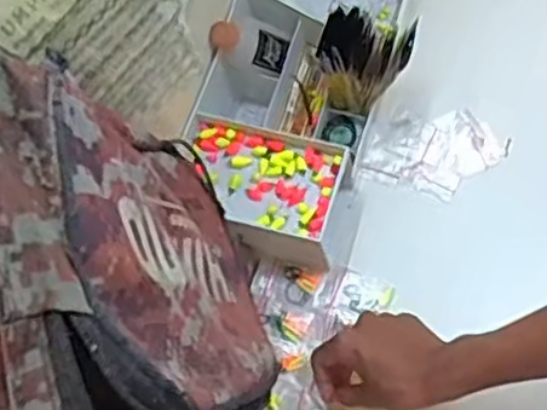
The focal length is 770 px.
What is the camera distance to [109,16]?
40.2 cm

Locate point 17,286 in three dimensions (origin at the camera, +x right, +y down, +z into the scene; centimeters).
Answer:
(-7.4, 2.4, 24.9)

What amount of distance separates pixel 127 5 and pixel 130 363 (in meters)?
0.213

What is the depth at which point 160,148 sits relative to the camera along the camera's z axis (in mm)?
415

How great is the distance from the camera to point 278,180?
68.2 centimetres

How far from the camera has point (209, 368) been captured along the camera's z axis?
32.2 cm

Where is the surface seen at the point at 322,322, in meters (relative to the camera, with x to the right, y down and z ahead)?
(0.048, 0.109, 0.715)

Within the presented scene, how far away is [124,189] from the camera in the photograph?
0.303 metres

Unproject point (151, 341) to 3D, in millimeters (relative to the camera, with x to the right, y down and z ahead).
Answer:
(-40, 48, 283)

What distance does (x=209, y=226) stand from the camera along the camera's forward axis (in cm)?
44.4

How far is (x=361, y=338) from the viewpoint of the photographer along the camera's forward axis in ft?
1.988

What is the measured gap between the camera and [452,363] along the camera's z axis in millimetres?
548

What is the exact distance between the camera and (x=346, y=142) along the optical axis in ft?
2.550
